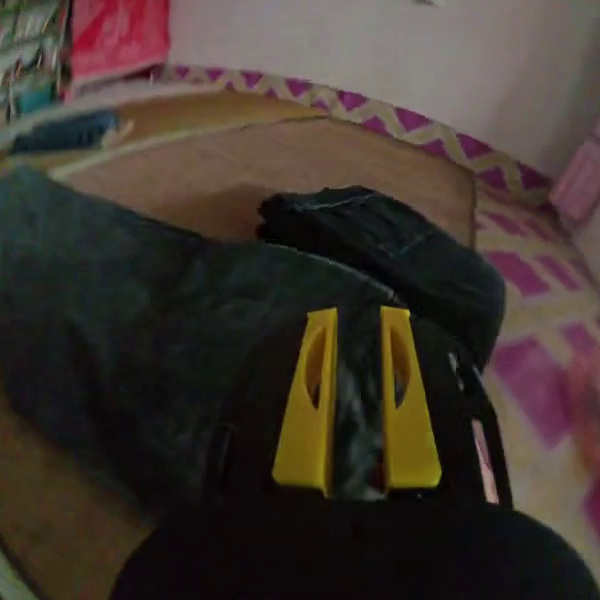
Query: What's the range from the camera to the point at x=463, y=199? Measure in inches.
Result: 41.4 inches.
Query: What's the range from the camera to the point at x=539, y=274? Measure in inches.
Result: 28.5 inches.
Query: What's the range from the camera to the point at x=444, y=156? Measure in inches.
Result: 64.4 inches.
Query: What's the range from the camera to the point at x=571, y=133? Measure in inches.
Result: 42.2 inches.
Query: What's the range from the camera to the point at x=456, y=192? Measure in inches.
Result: 43.1 inches.
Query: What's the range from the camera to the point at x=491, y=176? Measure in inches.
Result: 60.8 inches.
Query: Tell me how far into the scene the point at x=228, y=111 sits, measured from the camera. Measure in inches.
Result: 56.0 inches.
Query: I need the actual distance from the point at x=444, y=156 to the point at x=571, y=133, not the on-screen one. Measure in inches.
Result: 37.0 inches.
